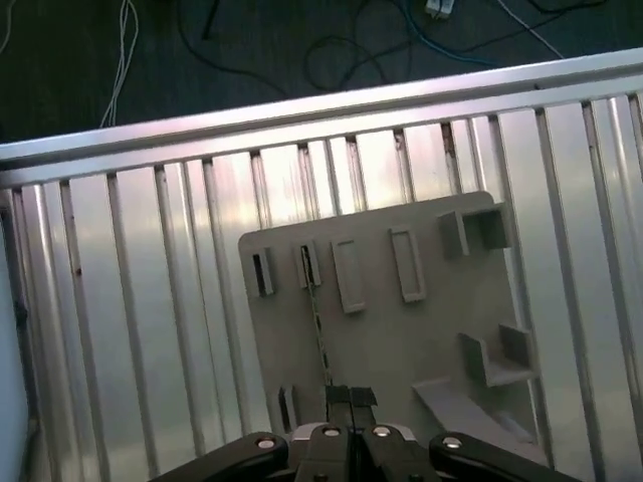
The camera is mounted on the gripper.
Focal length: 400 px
If I'm looking through this camera, how far away is the spot at column 56, row 100?
Options: 1.142 m | 2.277 m | 0.573 m | 4.540 m
1.142 m
Which is nearer to the camera, would you say: the spot at column 334, row 198 or the spot at column 229, row 40?
Options: the spot at column 229, row 40 | the spot at column 334, row 198
the spot at column 334, row 198
Where along the depth axis is the spot at column 601, row 188, counting from the camera?
Options: 0.179 m | 0.597 m | 0.098 m | 0.327 m
0.327 m
How far away does the spot at column 578, row 169 sit from the point where this was shot?
Options: 0.563 m | 0.325 m | 0.974 m | 0.188 m
0.325 m
Please verify whether the lens is less than 0.6 m from the spot at column 153, row 17.
Options: No | Yes
No
